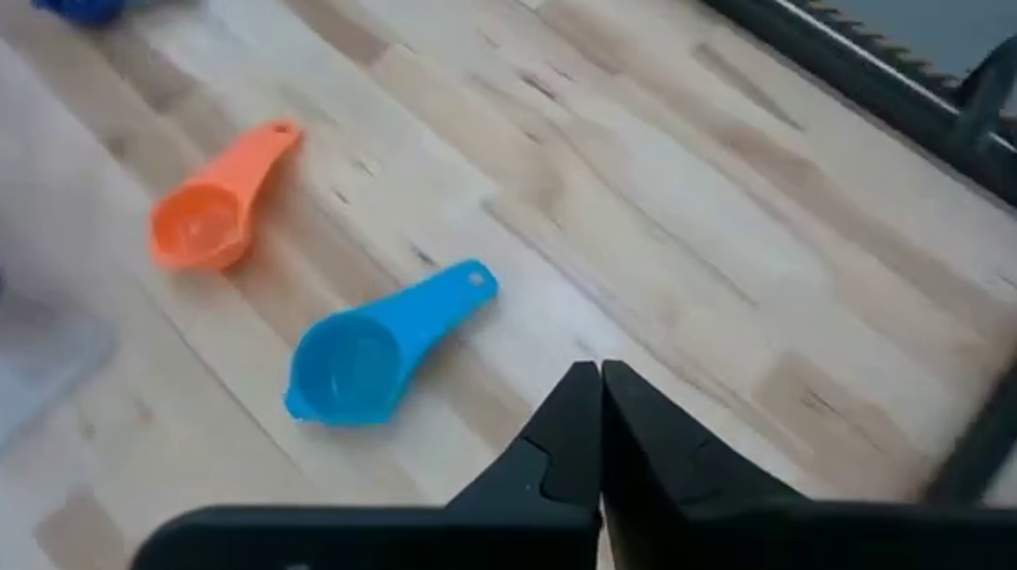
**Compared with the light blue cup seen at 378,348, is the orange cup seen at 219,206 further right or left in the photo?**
Left.

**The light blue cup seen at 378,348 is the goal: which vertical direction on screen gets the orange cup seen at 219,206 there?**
Down.

